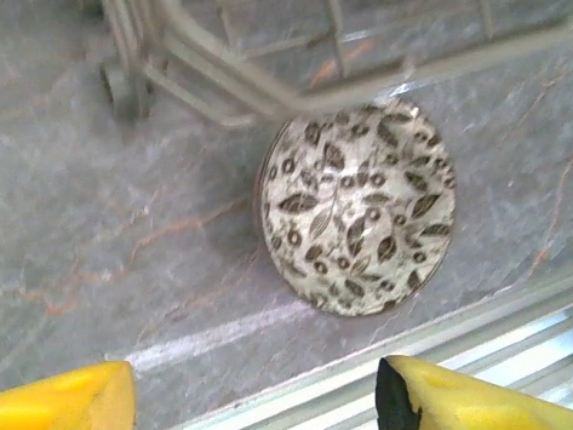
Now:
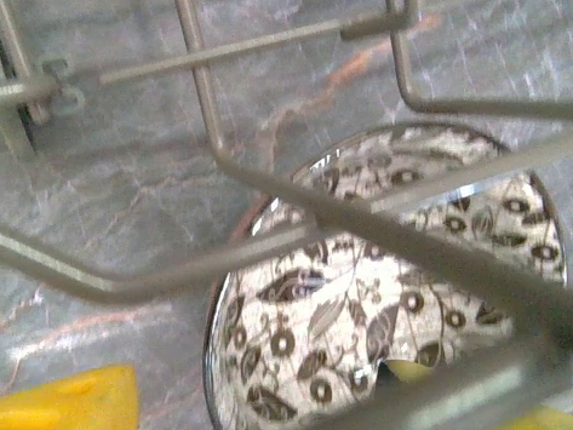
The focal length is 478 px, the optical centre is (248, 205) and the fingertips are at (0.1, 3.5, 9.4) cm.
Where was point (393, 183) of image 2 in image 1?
[352, 134]
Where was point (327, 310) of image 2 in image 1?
[321, 220]
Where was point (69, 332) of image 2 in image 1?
[164, 233]
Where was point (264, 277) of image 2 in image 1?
[280, 195]
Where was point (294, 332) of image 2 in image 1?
[301, 232]
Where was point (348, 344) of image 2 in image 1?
[335, 242]
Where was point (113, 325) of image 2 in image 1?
[189, 229]
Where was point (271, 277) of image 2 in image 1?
[284, 196]
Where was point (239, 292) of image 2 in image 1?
[267, 199]
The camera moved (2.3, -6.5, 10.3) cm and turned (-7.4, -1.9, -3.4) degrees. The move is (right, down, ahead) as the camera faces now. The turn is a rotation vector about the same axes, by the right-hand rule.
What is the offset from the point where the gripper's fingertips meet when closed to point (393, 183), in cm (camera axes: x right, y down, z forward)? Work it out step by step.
Match in image 1: (352, 134)
Lens distortion: small
Without the rotation = (352, 134) rotated by (7.4, 1.9, 3.4) degrees = (378, 76)
Disparity in y = 76 − 183 = -107 px
Pixels from centre = 76 − 205 = -129 px
Depth = (focal length × move down − pixels from centre × move ahead) / disparity = (478 × (-6.5) − (-129) × 10.3) / (-107) = (-3107 − (-1328.7)) / (-107) = -1778.3 / (-107) = 16.6 cm
Right of the camera = (x − centre x) × depth / focal length = (393 − 248) × 16.6 / 478 = 5.0 cm
Down from the camera = (y − centre y) × depth / focal length = (183 − 205) × 16.6 / 478 = -0.8 cm
Offset = (right, down, depth) − fingertips = (5.0, -0.8, 16.6) − (0.1, 3.5, 9.4) = (4.9, -4.3, 7.2) cm
Between the fingers? no
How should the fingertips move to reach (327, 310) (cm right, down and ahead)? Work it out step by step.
Match in image 1: (321, 220)
Lens distortion: small
Without the rotation = (321, 220) rotated by (7.4, 1.9, 3.4) degrees = (338, 163)
Disparity in y = 163 − 310 = -147 px
Pixels from centre = 163 − 205 = -42 px
Depth = (focal length × move down − pixels from centre × move ahead) / disparity = (478 × (-6.5) − (-42) × 10.3) / (-147) = (-3107 − (-432.6)) / (-147) = -2674.4 / (-147) = 18.2 cm
Right of the camera = (x − centre x) × depth / focal length = (327 − 248) × 18.2 / 478 = 3.0 cm
Down from the camera = (y − centre y) × depth / focal length = (310 − 205) × 18.2 / 478 = 4.0 cm
Offset = (right, down, depth) − fingertips = (3.0, 4.0, 18.2) − (0.1, 3.5, 9.4) = (2.9, 0.5, 8.8) cm
Between the fingers? no
